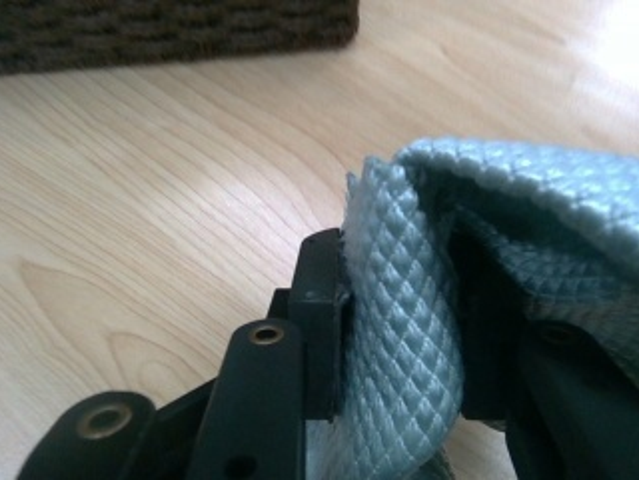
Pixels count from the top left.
Query: depth of the grey-blue quilted cloth near (404, 331)
I need it in millimeters.
Result: I'd say 71 millimetres.
Query: depth of pixel (298, 75)
I need it in millimeters.
Result: I'd say 246 millimetres.
Query: depth of pixel (424, 383)
I need it in millimeters.
Result: I'd say 69 millimetres.
Query: depth of pixel (8, 285)
I need it in millimeters.
Result: I'd say 201 millimetres.
Query: depth of pixel (574, 125)
I need it in millimeters.
Result: I'd say 226 millimetres.
Query: depth of pixel (498, 53)
I need it in millimeters.
Result: I'd say 249 millimetres.
Query: quick check: pixel (224, 117) or pixel (394, 335) closer to cam?
Result: Looks like pixel (394, 335).
Query: Could you work out the distance between pixel (394, 335) and the grey-blue quilted cloth near (404, 331)? I need it in millimeters.
Result: I'd say 2 millimetres.
